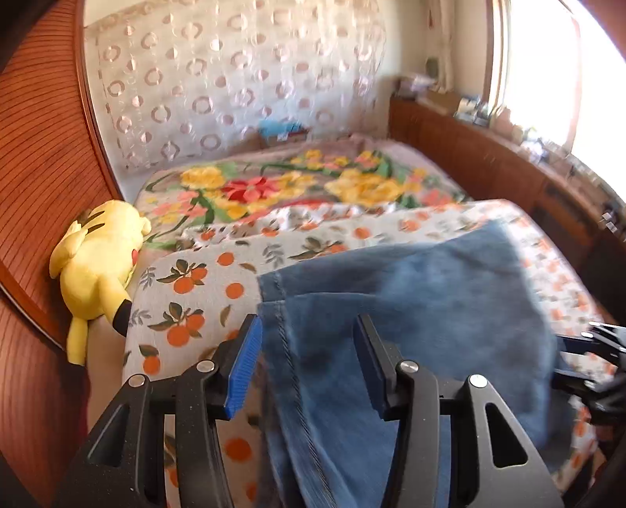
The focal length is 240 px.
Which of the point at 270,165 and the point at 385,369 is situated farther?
the point at 270,165

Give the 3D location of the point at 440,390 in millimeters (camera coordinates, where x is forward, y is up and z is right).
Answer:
(66, -45, 47)

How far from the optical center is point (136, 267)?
1.630ft

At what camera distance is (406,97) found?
1.536 m

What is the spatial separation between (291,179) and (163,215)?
501 mm

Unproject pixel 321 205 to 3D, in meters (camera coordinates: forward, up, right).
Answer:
(0.721, 0.174, 0.042)

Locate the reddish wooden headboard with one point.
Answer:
(43,164)

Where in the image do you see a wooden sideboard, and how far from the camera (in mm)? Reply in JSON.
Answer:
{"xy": [489, 156], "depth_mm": 1039}

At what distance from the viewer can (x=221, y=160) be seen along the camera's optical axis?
1.041 m

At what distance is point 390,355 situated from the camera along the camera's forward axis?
85 millimetres

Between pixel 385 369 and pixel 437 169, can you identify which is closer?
pixel 385 369

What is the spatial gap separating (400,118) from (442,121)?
0.478 meters

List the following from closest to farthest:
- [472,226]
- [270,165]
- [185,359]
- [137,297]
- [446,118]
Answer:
[185,359]
[137,297]
[472,226]
[270,165]
[446,118]

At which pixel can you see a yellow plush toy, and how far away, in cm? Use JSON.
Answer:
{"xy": [101, 266], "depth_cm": 37.0}

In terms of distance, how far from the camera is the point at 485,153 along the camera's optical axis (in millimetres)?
1060

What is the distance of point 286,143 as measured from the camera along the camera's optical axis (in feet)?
4.997

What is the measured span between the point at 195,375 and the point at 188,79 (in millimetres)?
1857

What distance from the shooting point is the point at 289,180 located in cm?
90.6

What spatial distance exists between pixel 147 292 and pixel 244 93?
5.639 ft

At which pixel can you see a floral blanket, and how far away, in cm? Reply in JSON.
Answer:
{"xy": [297, 188], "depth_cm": 86.8}

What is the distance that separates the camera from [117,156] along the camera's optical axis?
1301 millimetres

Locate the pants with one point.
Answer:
[411,297]
